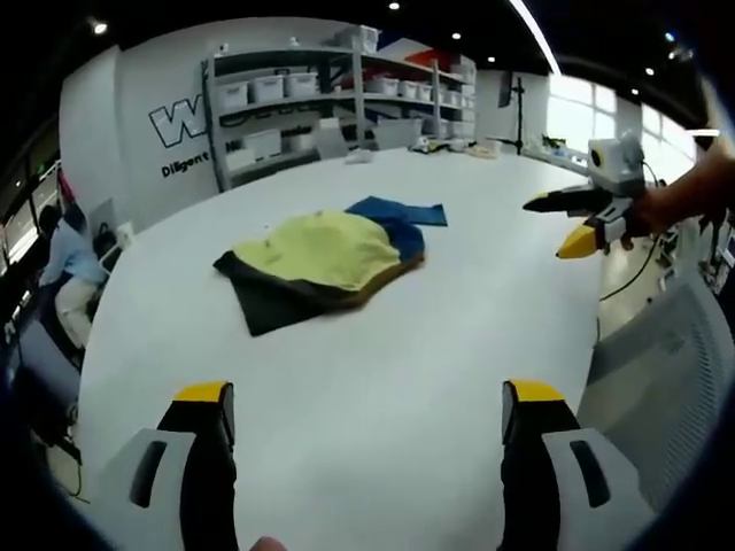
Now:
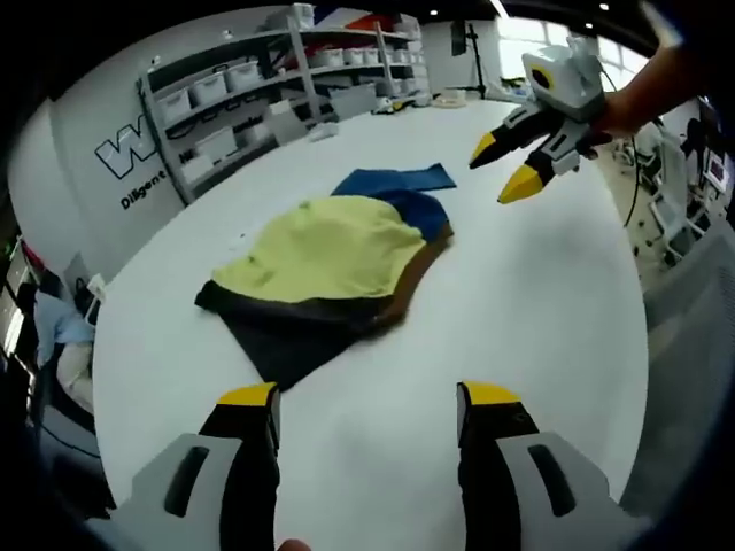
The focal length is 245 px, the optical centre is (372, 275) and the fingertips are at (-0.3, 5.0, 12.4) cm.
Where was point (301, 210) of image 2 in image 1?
[315, 216]
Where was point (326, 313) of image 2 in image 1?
[307, 290]
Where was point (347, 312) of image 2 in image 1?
[321, 293]
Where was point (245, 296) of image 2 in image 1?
[253, 268]
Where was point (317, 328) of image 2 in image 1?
[297, 299]
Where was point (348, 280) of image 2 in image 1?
[331, 273]
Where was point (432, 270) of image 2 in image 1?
[396, 281]
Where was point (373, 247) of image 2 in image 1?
[357, 254]
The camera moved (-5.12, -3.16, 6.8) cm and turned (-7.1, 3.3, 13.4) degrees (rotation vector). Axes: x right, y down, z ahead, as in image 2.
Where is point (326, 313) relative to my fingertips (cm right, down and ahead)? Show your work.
Same point in image 1: (307, 290)
Lens distortion: small
Without the rotation = (307, 290) rotated by (7.1, -3.3, -13.4) degrees = (294, 276)
Shift in y = 276 − 313 = -37 px
Pixels from centre = 276 − 275 = 1 px
Depth = (focal length × move down − pixels from centre × move ahead) ÷ shift = (245 × (-3.16) − 1 × 6.8) ÷ (-37) = (-774.2 − 6.8) ÷ (-37) = -781 ÷ (-37) = 21.1 cm
Right of the camera = (x − centre x) × depth ÷ focal length = (326 − 372) × 21.1 ÷ 245 = -4.0 cm
Down from the camera = (y − centre y) × depth ÷ focal length = (313 − 275) × 21.1 ÷ 245 = 3.3 cm
From the fingertips = (right, down, depth) − fingertips = (-4.0, 3.3, 21.1) − (-0.3, 5.0, 12.4) = (-3.7, -1.7, 8.7) cm
If I closed now, would that point be between the fingertips? no
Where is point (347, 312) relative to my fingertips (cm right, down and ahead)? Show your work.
Same point in image 1: (321, 293)
Lens distortion: small
Without the rotation = (321, 293) rotated by (7.1, -3.3, -13.4) degrees = (309, 276)
Shift in x = 309 − 347 = -38 px
Pixels from centre = 309 − 372 = -63 px
Depth = (focal length × move right − pixels from centre × move ahead) ÷ shift = (245 × (-5.12) − (-63) × 6.8) ÷ (-38) = (-1254.4 − (-428.4)) ÷ (-38) = -826 ÷ (-38) = 21.7 cm
Right of the camera = (x − centre x) × depth ÷ focal length = (347 − 372) × 21.7 ÷ 245 = -2.2 cm
Down from the camera = (y − centre y) × depth ÷ focal length = (312 − 275) × 21.7 ÷ 245 = 3.3 cm
From the fingertips = (right, down, depth) − fingertips = (-2.2, 3.3, 21.7) − (-0.3, 5.0, 12.4) = (-1.9, -1.7, 9.3) cm
If I closed now, would that point be between the fingertips? no
